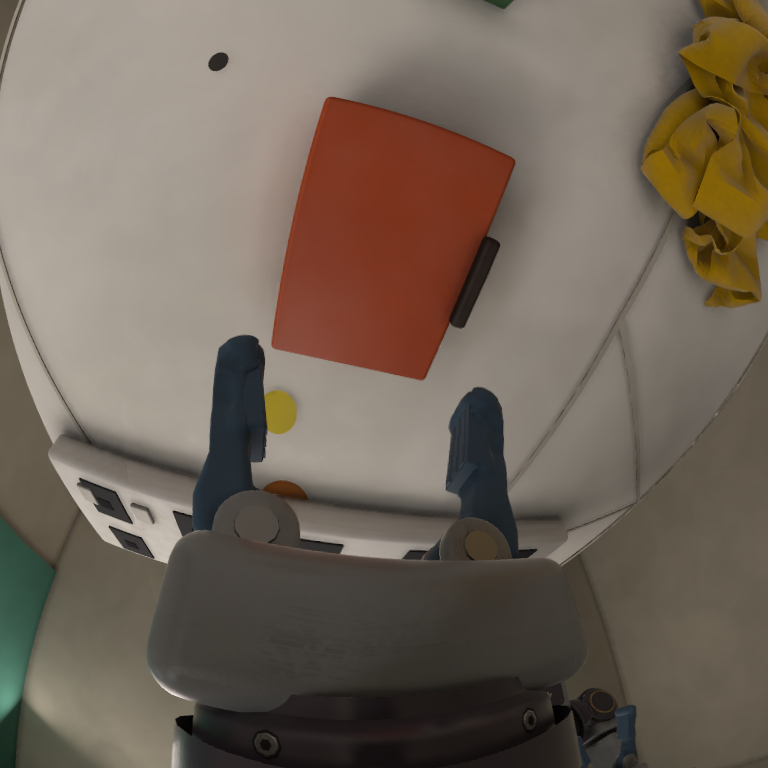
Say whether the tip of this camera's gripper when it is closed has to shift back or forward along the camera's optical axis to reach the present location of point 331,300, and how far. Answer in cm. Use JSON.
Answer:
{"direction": "forward", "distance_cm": 7.4}

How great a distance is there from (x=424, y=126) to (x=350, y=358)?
151mm

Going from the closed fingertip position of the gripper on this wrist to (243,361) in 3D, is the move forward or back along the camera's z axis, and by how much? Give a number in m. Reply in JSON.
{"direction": "back", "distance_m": 0.027}

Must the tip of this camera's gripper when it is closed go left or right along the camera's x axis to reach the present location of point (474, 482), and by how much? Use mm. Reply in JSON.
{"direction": "right", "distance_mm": 34}

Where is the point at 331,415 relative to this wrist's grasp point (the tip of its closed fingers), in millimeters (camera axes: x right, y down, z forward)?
(-45, 31, 206)

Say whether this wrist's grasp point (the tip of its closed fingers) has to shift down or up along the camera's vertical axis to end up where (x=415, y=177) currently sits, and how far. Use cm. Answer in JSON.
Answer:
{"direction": "up", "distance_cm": 11.1}

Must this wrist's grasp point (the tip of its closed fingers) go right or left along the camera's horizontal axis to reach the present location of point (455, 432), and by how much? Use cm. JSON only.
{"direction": "right", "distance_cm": 3.4}

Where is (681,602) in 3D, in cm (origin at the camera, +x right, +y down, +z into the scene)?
(191.8, 140.9, 119.3)

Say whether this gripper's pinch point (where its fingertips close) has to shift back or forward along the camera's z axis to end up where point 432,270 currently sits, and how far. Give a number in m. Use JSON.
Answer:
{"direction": "forward", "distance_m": 0.066}

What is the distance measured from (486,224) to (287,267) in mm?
119

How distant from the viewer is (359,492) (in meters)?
0.410

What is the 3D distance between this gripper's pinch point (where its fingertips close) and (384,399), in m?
0.198

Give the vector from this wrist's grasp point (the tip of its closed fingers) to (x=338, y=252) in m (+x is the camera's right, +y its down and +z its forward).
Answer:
(-0.019, -0.075, 0.056)

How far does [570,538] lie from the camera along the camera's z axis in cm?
58.0

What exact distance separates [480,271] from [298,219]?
0.107m

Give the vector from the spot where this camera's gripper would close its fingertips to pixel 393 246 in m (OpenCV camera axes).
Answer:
(0.013, -0.078, 0.056)

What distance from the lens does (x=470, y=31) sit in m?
0.132

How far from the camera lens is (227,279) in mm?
238

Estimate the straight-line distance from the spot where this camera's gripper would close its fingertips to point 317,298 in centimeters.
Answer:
9.5

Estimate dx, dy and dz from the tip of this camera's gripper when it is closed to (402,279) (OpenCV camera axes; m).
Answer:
(0.018, -0.062, 0.068)
